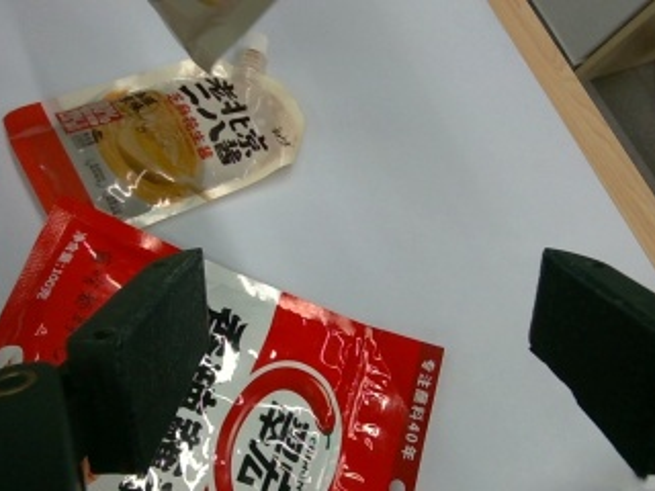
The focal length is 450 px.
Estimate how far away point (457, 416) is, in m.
0.267
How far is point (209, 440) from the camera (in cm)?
21.7
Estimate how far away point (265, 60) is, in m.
0.298
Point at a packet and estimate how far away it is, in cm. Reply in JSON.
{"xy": [160, 138], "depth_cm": 24.9}
